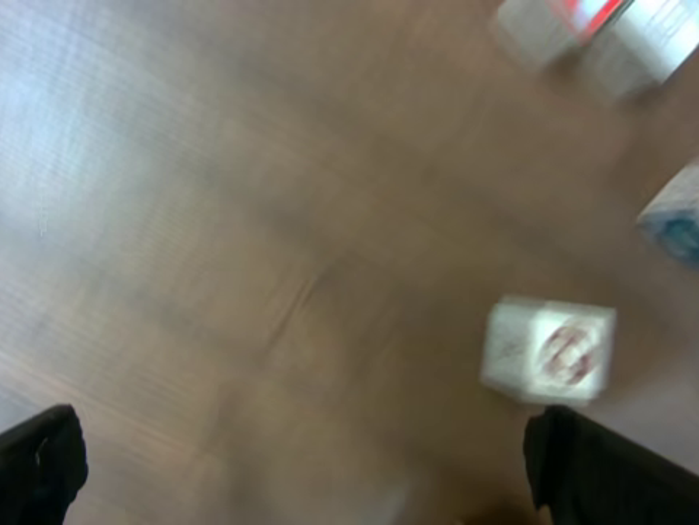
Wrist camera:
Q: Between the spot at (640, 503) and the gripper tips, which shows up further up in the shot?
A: the gripper tips
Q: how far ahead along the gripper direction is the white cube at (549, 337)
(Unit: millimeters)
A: 69
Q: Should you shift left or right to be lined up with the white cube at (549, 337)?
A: right
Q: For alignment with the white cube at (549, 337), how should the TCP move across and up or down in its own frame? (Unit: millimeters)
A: right 86, then down 26
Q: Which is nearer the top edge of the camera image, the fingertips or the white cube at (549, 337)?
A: the white cube at (549, 337)
